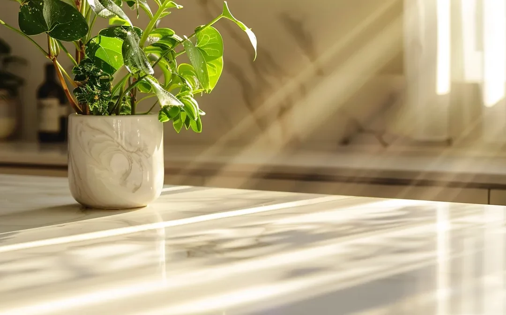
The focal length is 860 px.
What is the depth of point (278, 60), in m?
2.37
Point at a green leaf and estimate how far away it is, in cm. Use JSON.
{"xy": [211, 53], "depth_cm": 119.0}
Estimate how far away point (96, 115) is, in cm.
119.2
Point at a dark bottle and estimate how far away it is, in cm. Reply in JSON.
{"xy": [52, 108], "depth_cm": 255.7}
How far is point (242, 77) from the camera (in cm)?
242.0
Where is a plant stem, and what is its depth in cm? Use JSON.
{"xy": [196, 33], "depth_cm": 115.9}
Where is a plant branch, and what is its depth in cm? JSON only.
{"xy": [66, 88], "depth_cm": 119.3}
